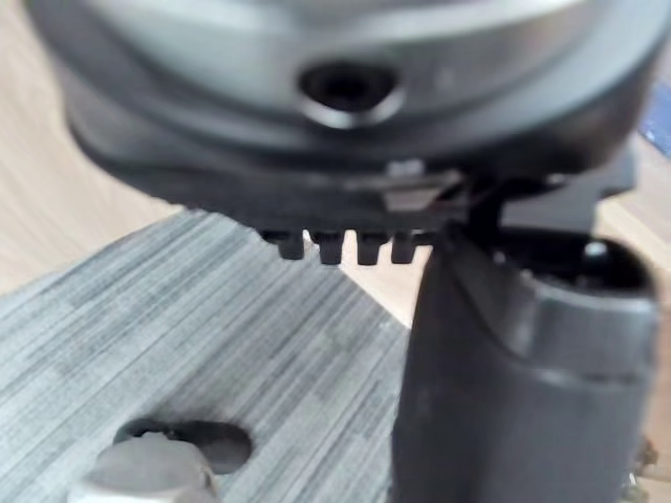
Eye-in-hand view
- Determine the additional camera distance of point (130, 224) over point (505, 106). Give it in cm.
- With point (505, 106) set to zero depth, point (130, 224) sits at 47.9 cm.
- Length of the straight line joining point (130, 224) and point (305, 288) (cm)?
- Taking depth into account, point (130, 224) and point (305, 288) are 31.6 cm apart.
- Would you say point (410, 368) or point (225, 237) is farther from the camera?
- Between point (410, 368) and point (225, 237), the one lying at greater depth is point (225, 237).
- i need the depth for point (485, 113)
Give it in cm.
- Along the camera's viewing axis, point (485, 113) is 4.6 cm out.
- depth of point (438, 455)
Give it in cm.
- Along the camera's viewing axis, point (438, 455) is 6.7 cm out.
